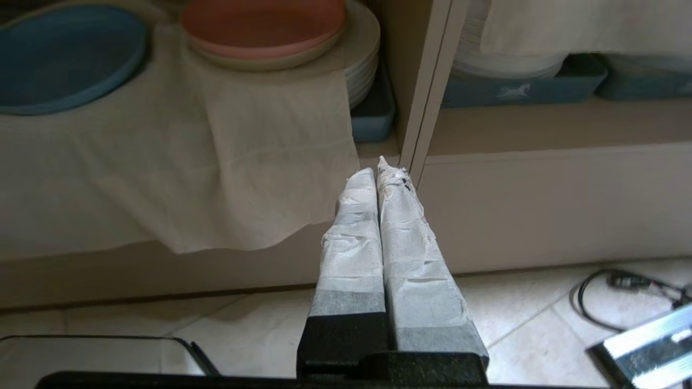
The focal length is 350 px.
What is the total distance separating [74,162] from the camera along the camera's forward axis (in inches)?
14.37

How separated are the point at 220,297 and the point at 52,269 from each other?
0.293 metres

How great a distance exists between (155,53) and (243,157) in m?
0.166

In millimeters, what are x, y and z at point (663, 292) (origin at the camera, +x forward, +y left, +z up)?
(736, -669, -205)

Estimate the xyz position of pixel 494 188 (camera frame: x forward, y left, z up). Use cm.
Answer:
(45.9, -19.2, 1.1)

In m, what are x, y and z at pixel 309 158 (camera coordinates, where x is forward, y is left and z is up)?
(0.385, 0.043, 0.042)

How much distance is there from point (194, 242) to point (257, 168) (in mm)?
139

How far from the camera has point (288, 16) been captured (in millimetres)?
434

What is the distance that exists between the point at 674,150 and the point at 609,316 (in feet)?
1.418

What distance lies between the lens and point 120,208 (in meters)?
0.402

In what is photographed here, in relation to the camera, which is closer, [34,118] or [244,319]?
[34,118]

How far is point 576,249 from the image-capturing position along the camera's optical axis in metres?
0.648

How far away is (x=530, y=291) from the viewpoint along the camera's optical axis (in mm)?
735

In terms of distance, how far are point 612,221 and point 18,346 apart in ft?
2.915

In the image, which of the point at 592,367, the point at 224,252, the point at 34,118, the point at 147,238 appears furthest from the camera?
the point at 592,367

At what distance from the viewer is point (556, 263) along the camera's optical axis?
70.6cm

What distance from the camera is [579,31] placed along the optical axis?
1.250ft

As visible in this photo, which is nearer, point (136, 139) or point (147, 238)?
point (136, 139)

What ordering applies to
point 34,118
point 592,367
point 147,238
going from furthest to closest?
point 592,367 > point 147,238 > point 34,118

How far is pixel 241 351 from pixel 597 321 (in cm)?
71.9

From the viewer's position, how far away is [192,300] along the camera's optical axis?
2.386 feet

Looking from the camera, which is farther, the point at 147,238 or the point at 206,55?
the point at 147,238

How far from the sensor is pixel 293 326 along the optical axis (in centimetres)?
70.1
